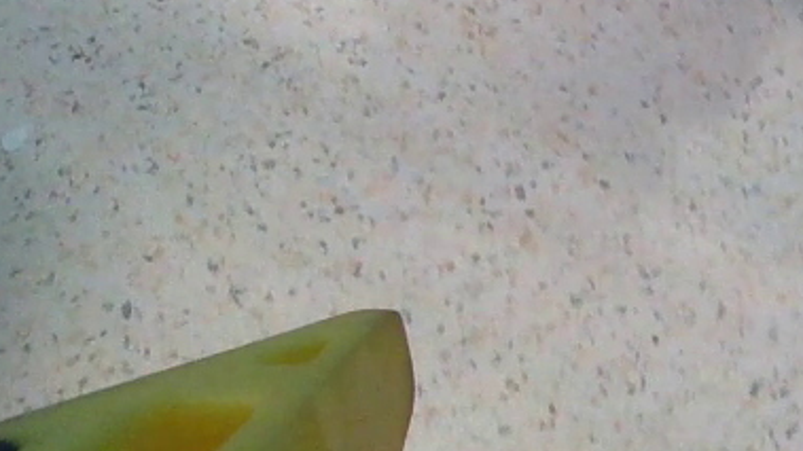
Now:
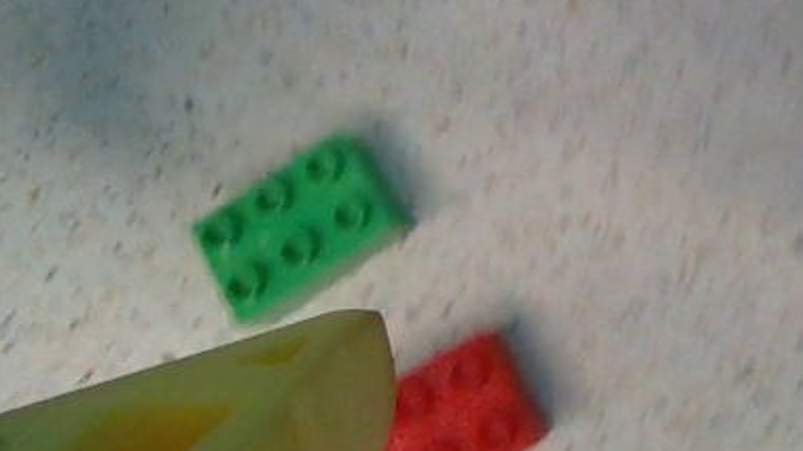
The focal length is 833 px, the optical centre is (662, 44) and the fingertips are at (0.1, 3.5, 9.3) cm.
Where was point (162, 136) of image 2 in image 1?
[92, 343]
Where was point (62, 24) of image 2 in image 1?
[0, 214]
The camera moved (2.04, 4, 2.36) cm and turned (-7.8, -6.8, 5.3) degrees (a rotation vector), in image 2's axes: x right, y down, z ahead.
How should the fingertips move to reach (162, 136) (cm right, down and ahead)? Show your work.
Same point in image 1: (92, 343)
Lens distortion: small
Corrected for the turn = (92, 343) rotated by (7.8, 6.8, -5.3) degrees = (267, 246)
Shift in y = 246 - 136 = 110 px
Pixels from centre = 246 - 44 = 202 px
Depth = (focal length * move down - pixels from centre * move ahead) / shift = (833 * 4 - 202 * 2.36) / 110 = (3332 - 476.72) / 110 = 2855.28 / 110 = 26.0 cm
Right of the camera: about -15.8 cm
Down from the camera: about 2.9 cm
From the fingertips = (right, down, depth) - fingertips = (-15.8, 2.9, 26.0) - (0.1, 3.5, 9.3) = (-15.9, -0.6, 16.7) cm
Between the fingers? no
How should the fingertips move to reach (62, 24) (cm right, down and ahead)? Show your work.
Same point in image 1: (0, 214)
Lens distortion: small
Corrected for the turn = (0, 214) rotated by (7.8, 6.8, -5.3) degrees = (171, 140)
Shift in y = 140 - 24 = 116 px
Pixels from centre = 140 - 44 = 96 px
Depth = (focal length * move down - pixels from centre * move ahead) / shift = (833 * 4 - 96 * 2.36) / 116 = (3332 - 226.56) / 116 = 3105.44 / 116 = 26.8 cm
Right of the camera: about -19.6 cm
Down from the camera: about -0.7 cm
From the fingertips = (right, down, depth) - fingertips = (-19.6, -0.7, 26.8) - (0.1, 3.5, 9.3) = (-19.7, -4.2, 17.5) cm
Between the fingers? no
